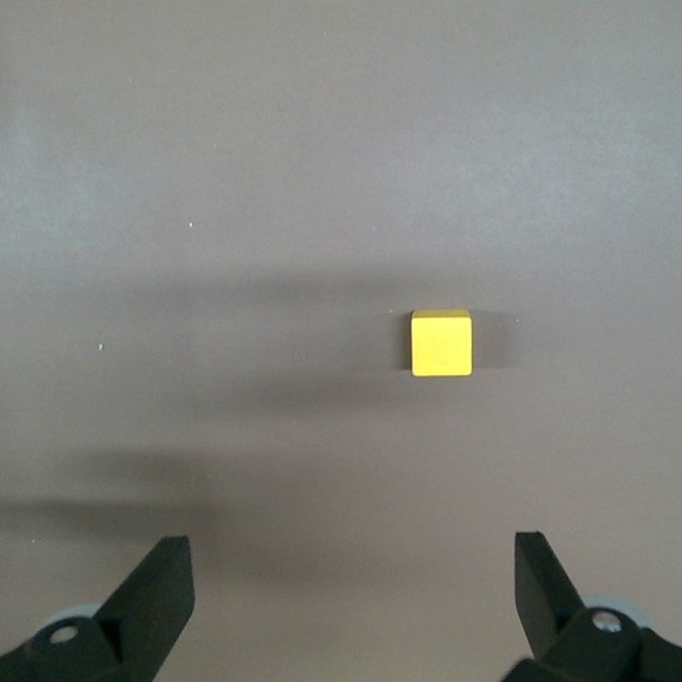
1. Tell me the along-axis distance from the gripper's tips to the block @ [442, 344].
Only counting the approach direction, the block @ [442, 344] is forward of the fingertip plane by 30.7 centimeters.
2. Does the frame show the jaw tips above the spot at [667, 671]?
Yes.
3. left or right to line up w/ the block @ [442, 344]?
With respect to the fingers, the block @ [442, 344] is located on the right.
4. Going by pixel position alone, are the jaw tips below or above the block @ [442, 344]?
In the picture, the jaw tips are below the block @ [442, 344].
